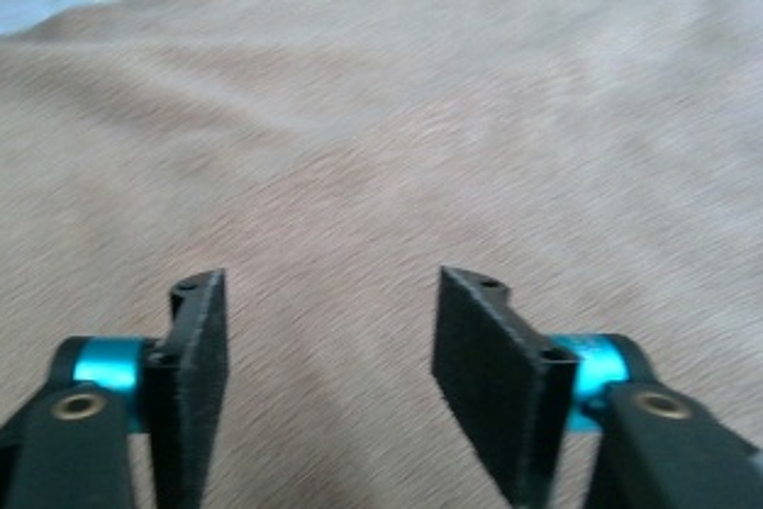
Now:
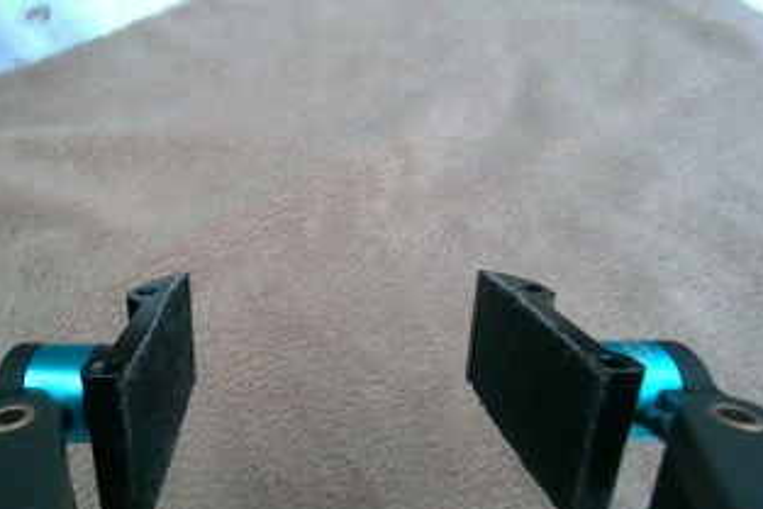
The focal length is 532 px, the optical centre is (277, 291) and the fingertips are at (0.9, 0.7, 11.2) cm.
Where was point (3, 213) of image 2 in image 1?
[153, 114]
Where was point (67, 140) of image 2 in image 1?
[214, 50]
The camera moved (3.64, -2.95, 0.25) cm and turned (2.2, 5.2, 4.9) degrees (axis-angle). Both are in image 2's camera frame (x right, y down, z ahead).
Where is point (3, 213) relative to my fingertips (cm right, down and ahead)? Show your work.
Same point in image 1: (153, 114)
Lens distortion: small
Corrected for the turn = (153, 114) rotated by (-2.2, -5.2, -4.9) degrees = (88, 145)
Disparity in x = 88 - 3 = 85 px
Pixels from centre = 88 - 277 = -189 px
Depth = (focal length * move right - pixels from centre * move ahead) / disparity = (532 * 3.64 - (-189) * 0.25) / 85 = (1936.48 - (-47.25)) / 85 = 1983.73 / 85 = 23.3 cm
Right of the camera = (x - centre x) * depth / focal length = (3 - 277) * 23.3 / 532 = -12.0 cm
Down from the camera = (y - centre y) * depth / focal length = (213 - 291) * 23.3 / 532 = -3.4 cm
From the fingertips = (right, down, depth) - fingertips = (-12.0, -3.4, 23.3) - (0.9, 0.7, 11.2) = (-12.9, -4.1, 12.1) cm
Between the fingers? no
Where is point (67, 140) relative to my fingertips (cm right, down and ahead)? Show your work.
Same point in image 1: (214, 50)
Lens distortion: small
Corrected for the turn = (214, 50) rotated by (-2.2, -5.2, -4.9) degrees = (146, 79)
Disparity in x = 146 - 67 = 79 px
Pixels from centre = 146 - 277 = -131 px
Depth = (focal length * move right - pixels from centre * move ahead) / disparity = (532 * 3.64 - (-131) * 0.25) / 79 = (1936.48 - (-32.75)) / 79 = 1969.23 / 79 = 24.9 cm
Right of the camera: about -9.9 cm
Down from the camera: about -7.2 cm
From the fingertips = (right, down, depth) - fingertips = (-9.9, -7.2, 24.9) - (0.9, 0.7, 11.2) = (-10.8, -7.9, 13.7) cm
Between the fingers? no
